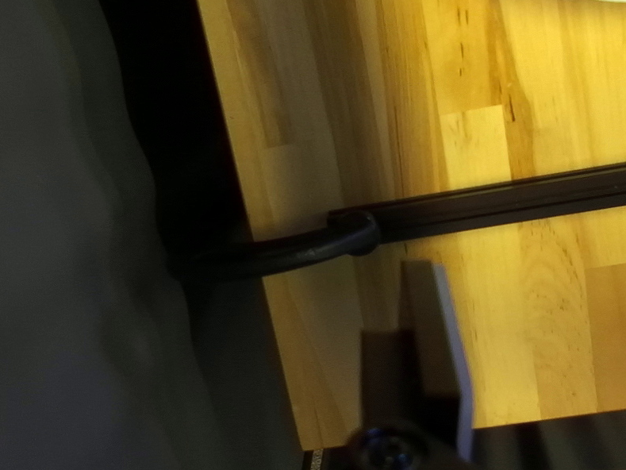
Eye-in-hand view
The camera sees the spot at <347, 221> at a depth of 479 millimetres.
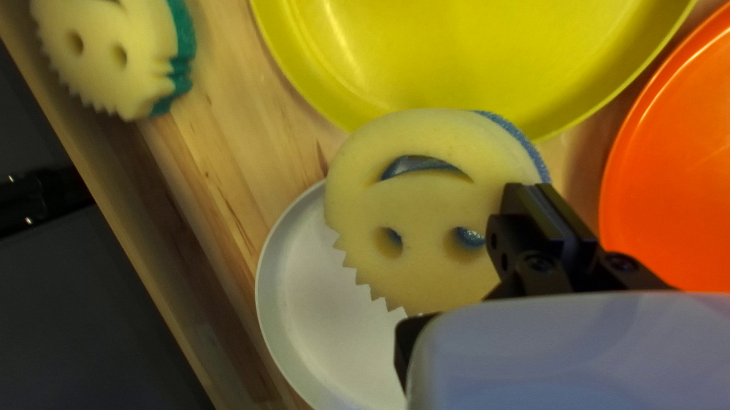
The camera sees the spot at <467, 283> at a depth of 174 millimetres.
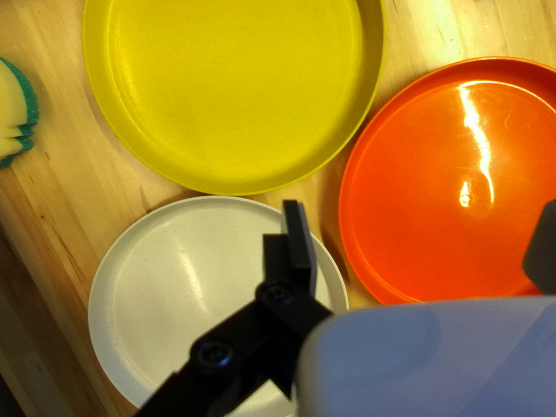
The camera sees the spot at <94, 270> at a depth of 397 millimetres.
